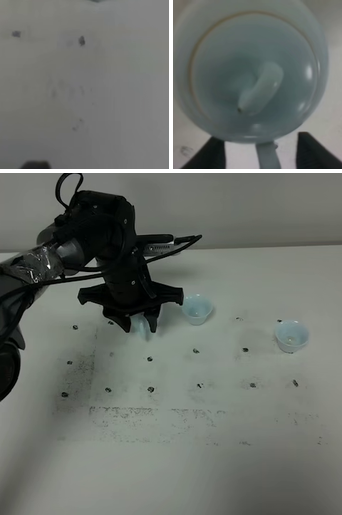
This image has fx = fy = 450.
Estimate how far from the lens the surface at (76, 51) is. Reply in plain English.

The z-distance from the camera to the surface at (76, 51) is 49 cm.

Estimate how far from the lens the surface at (6, 117) is. Reply in plain English.

The z-distance from the camera to the surface at (6, 117) is 44 cm.

Estimate how far from the lens the surface at (20, 69) is. Reply in plain English.

The z-distance from the camera to the surface at (20, 69) is 48 cm.

Estimate how far from the lens the surface at (150, 161) is. Reply in plain English.

The z-distance from the camera to the surface at (150, 161) is 40 cm.

Estimate how far from the lens the surface at (43, 16) is. Reply in plain English.

The z-distance from the camera to the surface at (43, 16) is 52 cm.

